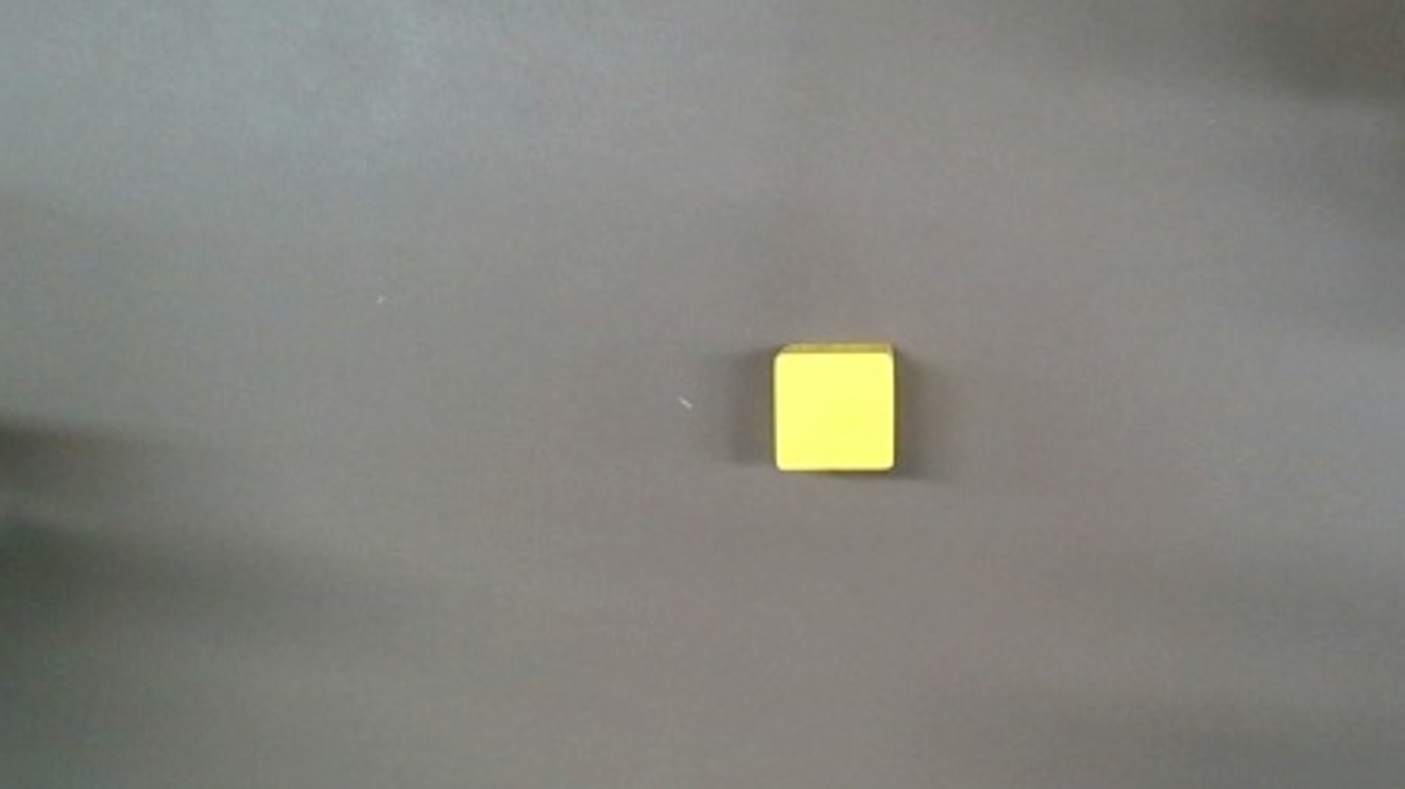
In reality, the yellow block is 5 cm wide.
